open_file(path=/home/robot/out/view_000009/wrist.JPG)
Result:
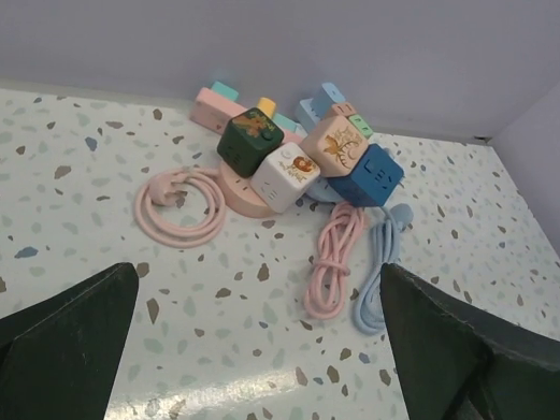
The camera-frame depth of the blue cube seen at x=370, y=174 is 20 inches.
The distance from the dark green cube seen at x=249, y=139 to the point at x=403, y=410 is 14 inches.
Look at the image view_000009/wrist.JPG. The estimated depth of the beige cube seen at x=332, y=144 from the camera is 19 inches.
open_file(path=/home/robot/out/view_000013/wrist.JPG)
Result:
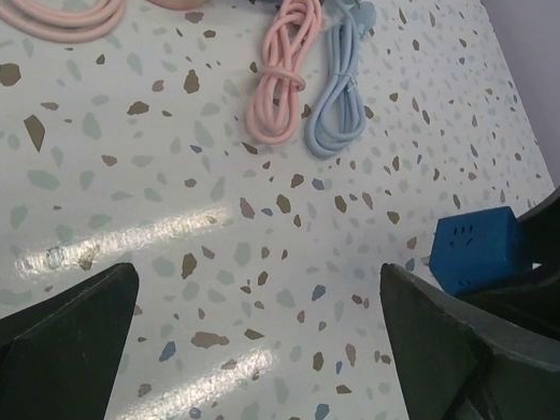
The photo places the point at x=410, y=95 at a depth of 22 inches.
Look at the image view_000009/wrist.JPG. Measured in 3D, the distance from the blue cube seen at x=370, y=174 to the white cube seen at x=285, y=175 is 4 inches.
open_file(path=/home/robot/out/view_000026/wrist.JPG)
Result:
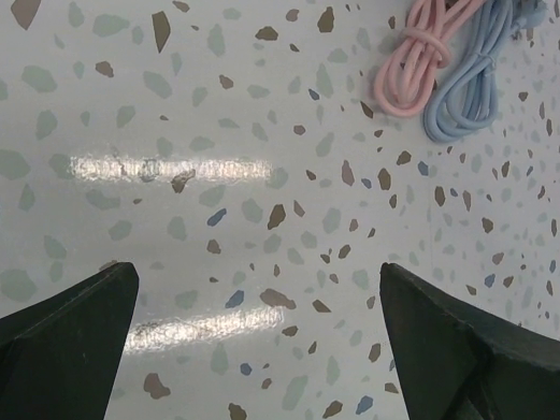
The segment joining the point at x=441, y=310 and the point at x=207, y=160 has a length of 8 inches.
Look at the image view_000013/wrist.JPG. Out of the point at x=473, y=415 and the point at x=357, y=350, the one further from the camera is the point at x=357, y=350.
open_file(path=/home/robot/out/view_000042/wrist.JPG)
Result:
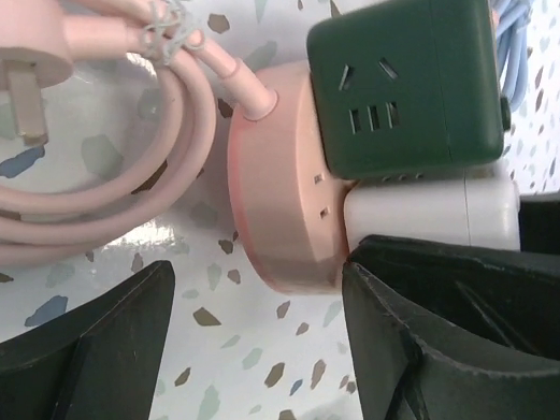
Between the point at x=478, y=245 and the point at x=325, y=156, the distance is 2 inches.
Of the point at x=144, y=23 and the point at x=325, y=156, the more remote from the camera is the point at x=325, y=156.
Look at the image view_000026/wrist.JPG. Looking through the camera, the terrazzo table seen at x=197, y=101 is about 11 inches away.
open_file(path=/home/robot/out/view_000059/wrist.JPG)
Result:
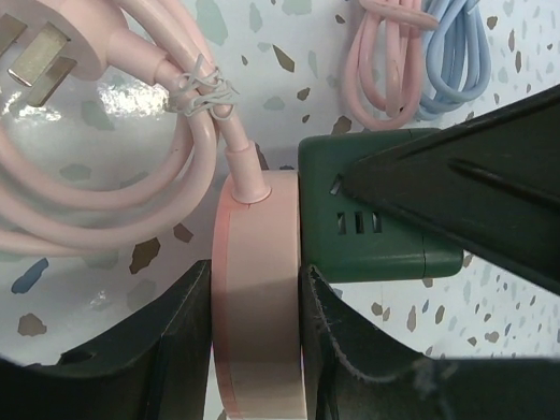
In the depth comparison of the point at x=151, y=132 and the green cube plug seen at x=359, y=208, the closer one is the green cube plug seen at x=359, y=208.
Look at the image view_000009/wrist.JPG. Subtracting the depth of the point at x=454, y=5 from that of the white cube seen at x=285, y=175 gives -4 inches.
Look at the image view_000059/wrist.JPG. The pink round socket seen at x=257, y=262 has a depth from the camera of 5 inches.
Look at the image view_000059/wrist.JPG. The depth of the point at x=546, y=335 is 20 inches.
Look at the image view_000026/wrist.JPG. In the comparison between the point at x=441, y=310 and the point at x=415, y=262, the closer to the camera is the point at x=441, y=310.
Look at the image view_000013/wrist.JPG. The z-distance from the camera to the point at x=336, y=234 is 17 inches.
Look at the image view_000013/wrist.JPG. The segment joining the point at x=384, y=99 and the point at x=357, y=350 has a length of 12 inches.
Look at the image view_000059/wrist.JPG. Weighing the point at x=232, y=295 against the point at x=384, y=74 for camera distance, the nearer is the point at x=232, y=295.
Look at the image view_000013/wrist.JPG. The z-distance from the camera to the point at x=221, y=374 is 13 inches.
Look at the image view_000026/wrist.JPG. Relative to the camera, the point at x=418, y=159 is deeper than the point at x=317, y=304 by 2 inches.
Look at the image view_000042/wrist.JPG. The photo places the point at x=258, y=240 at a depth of 6 inches.
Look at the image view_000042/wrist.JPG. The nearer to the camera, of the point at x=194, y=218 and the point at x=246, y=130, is the point at x=246, y=130.
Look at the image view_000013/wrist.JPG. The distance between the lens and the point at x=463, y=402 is 3 inches.
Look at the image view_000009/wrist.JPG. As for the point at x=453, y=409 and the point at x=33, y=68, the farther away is the point at x=33, y=68.
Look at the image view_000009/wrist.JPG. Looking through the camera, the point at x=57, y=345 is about 4 inches away.
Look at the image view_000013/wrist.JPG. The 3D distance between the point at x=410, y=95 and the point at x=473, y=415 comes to 21 inches.
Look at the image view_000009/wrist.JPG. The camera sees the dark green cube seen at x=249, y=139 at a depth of 19 inches.
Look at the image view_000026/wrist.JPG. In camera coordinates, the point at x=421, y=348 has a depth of 4 inches.
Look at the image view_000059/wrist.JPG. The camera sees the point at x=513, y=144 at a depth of 5 inches.
